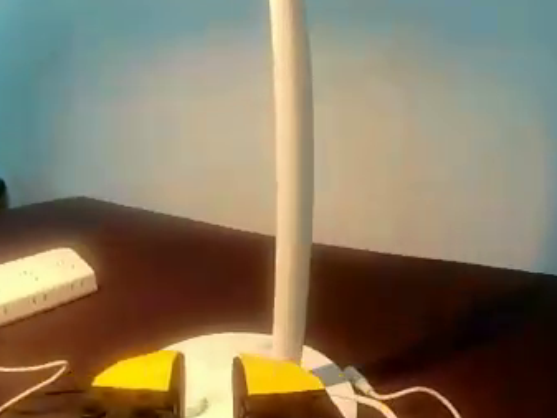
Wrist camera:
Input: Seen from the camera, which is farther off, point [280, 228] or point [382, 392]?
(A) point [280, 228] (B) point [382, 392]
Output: B
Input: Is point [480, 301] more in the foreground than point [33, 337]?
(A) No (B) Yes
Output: A
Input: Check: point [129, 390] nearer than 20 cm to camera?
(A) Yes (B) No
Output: A
